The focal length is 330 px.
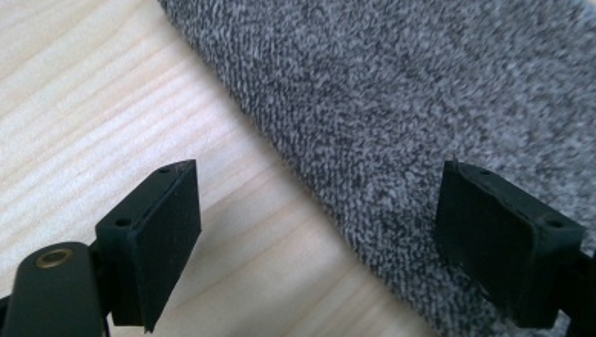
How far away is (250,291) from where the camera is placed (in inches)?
4.20

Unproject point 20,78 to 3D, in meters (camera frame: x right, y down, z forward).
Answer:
(-0.105, -0.034, 0.122)

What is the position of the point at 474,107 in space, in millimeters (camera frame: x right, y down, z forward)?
(62, -21, 118)

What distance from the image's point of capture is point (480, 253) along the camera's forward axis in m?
0.08

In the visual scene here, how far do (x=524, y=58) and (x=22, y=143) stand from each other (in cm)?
19.1

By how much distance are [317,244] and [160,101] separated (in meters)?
0.08

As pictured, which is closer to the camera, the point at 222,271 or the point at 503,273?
the point at 503,273

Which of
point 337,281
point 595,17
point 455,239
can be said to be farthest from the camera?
point 595,17

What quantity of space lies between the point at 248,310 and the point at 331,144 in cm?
5.8

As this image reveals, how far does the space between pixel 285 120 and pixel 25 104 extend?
0.10m

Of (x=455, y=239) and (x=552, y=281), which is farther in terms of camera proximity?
(x=455, y=239)

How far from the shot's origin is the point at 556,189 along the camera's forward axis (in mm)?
106

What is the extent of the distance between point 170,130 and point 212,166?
0.068ft

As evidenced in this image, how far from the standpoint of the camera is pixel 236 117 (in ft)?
0.40

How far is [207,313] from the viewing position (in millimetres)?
104

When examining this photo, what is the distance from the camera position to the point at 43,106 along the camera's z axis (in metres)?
0.12

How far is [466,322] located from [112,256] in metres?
0.09

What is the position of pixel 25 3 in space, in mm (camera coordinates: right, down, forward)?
(-111, -67, 132)

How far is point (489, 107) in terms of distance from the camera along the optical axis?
0.12 m

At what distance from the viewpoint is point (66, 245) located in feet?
0.20

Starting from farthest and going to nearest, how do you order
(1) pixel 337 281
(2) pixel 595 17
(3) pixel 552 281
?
(2) pixel 595 17 → (1) pixel 337 281 → (3) pixel 552 281

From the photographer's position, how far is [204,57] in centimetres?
11.9
